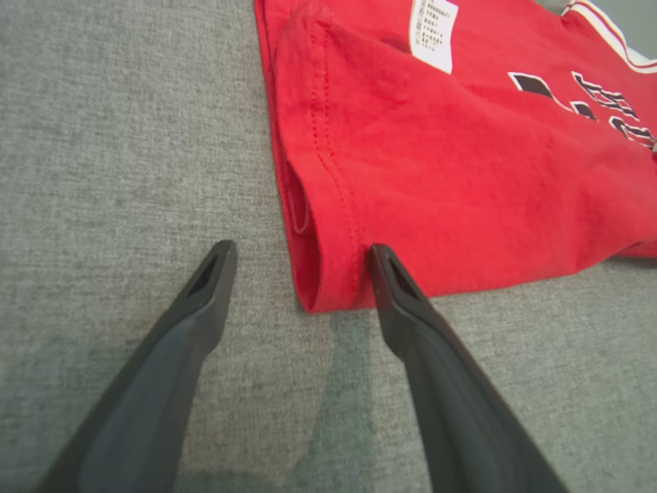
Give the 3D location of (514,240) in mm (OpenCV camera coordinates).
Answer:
(72, -2, 139)

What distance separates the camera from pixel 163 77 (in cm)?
9.7

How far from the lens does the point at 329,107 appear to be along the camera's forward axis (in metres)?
0.119

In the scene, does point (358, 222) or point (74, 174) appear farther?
point (358, 222)

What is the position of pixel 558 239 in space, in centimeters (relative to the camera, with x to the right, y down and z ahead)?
(9.6, -0.3, 15.0)

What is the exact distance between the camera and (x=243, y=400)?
8.3cm

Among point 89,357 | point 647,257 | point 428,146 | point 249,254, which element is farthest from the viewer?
point 647,257

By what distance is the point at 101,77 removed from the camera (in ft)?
0.290

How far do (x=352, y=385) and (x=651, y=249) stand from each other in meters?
0.175

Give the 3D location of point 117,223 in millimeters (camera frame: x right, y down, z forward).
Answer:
(-54, -6, 80)

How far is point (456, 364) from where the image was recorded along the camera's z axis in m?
0.070

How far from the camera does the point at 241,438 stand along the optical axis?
0.081 m

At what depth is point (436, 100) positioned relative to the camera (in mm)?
136

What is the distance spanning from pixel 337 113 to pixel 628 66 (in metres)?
0.309

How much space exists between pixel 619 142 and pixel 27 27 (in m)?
0.277

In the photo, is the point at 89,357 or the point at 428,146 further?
the point at 428,146

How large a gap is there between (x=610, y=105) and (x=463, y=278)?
205 mm

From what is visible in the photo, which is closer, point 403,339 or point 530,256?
point 403,339

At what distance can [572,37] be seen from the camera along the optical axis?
0.820ft

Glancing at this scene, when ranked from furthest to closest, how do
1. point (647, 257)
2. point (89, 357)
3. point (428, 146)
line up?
point (647, 257) > point (428, 146) > point (89, 357)

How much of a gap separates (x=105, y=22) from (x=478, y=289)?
0.155m

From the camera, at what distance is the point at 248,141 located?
0.341 feet
